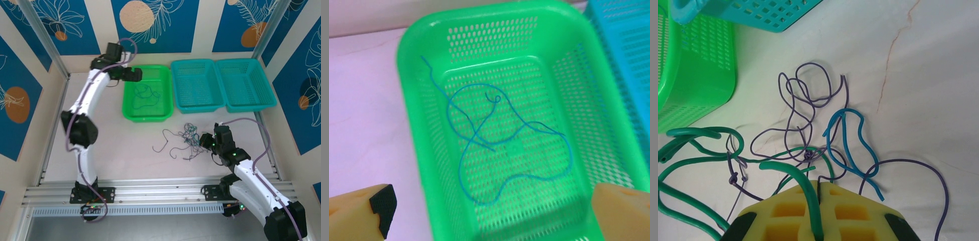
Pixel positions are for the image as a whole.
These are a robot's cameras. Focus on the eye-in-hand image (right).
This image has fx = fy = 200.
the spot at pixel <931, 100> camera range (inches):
5.7
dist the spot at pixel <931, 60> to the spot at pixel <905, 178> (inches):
3.6
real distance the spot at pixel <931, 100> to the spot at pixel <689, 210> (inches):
14.6
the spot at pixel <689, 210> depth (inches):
12.3
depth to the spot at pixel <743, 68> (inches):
11.1
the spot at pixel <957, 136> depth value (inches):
5.2
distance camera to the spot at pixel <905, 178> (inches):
5.8
